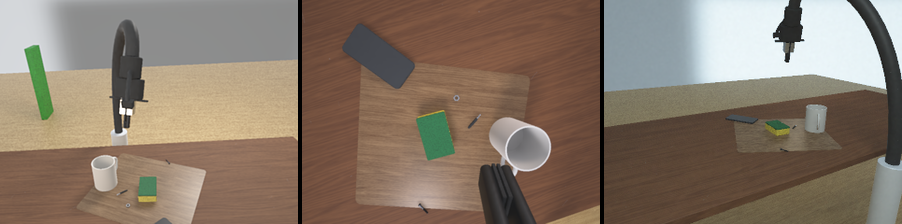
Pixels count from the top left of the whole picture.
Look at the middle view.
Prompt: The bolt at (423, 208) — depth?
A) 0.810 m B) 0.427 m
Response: B

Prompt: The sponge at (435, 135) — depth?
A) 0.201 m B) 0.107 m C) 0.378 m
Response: C

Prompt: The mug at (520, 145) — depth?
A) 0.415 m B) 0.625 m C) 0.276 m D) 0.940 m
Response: A

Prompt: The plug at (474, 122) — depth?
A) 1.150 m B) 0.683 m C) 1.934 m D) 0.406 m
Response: D

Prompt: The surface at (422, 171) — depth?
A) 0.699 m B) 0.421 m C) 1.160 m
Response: B

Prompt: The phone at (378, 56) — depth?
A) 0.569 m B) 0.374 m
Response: B

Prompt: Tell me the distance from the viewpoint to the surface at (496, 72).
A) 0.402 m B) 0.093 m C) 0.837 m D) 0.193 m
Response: A

